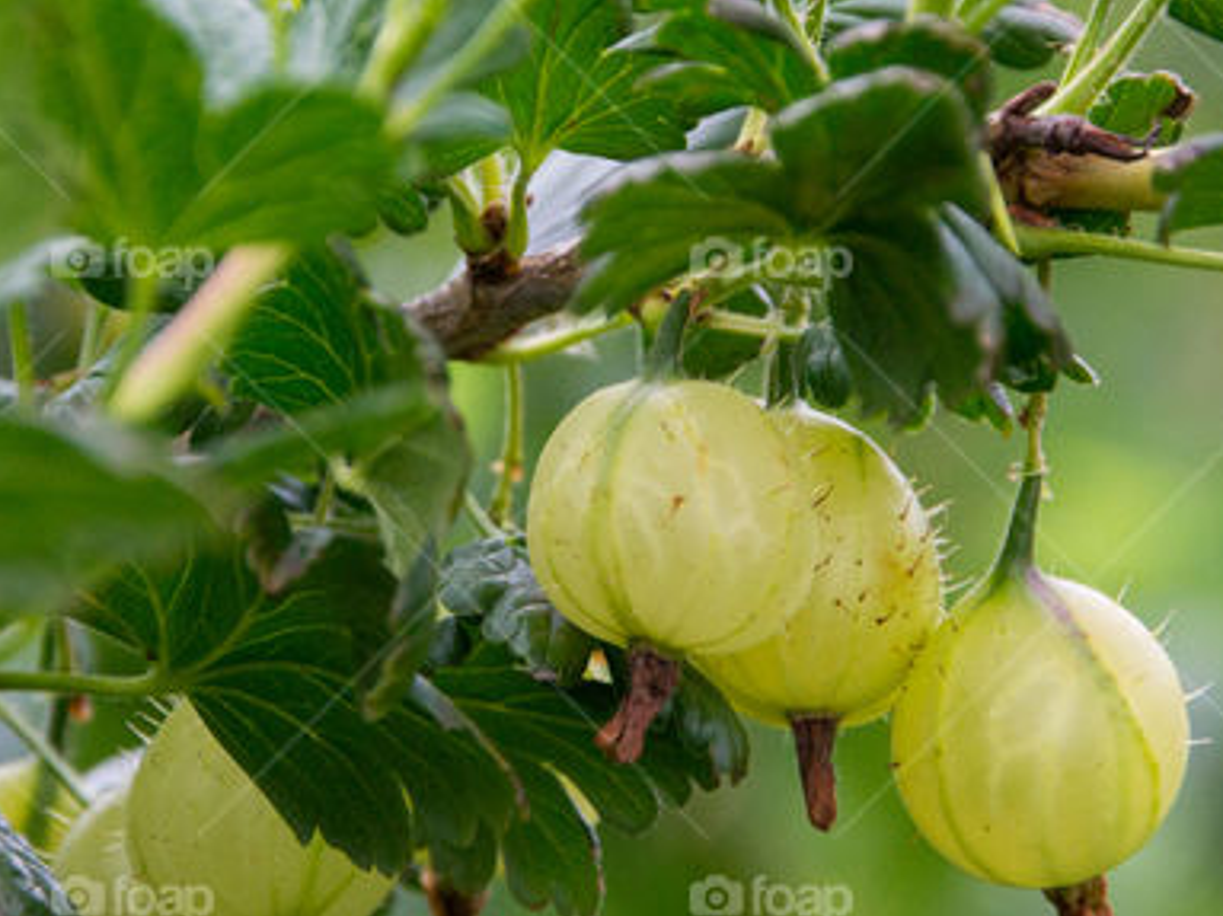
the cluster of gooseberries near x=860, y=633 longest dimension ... 40 millimetres
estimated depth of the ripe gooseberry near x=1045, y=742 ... 210 millimetres
